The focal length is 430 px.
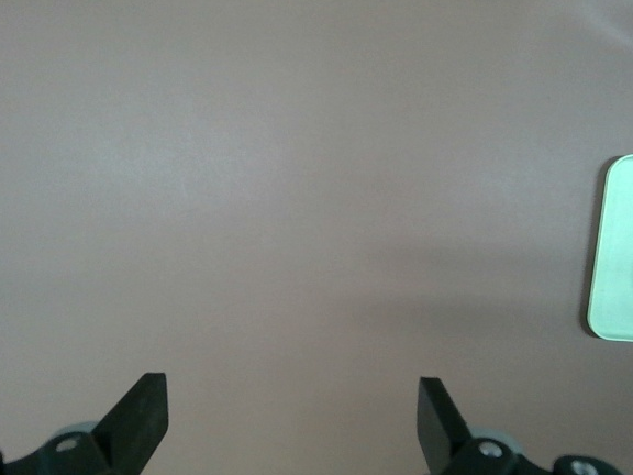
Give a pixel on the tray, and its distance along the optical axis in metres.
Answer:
(629,246), 0.599 metres

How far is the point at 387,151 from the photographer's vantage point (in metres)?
0.60

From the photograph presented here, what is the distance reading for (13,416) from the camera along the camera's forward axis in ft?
2.05

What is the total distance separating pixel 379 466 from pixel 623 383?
38.0 centimetres

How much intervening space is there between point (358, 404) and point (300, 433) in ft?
0.32

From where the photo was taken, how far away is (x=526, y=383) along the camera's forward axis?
61.6 centimetres

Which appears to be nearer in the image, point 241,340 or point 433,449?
point 433,449

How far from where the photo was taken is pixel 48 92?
0.59 metres

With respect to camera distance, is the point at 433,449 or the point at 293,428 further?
the point at 293,428

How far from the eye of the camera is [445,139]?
59.4 cm

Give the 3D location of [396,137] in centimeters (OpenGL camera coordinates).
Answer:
(11.1, 13.9, -59.5)

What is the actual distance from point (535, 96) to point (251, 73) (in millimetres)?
398

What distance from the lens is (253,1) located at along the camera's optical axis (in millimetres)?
582

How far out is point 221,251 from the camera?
1.992ft

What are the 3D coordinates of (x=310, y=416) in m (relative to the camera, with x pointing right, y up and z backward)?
(-0.009, -0.262, -0.622)

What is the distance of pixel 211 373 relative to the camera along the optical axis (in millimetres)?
619

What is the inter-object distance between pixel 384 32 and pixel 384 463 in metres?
0.62
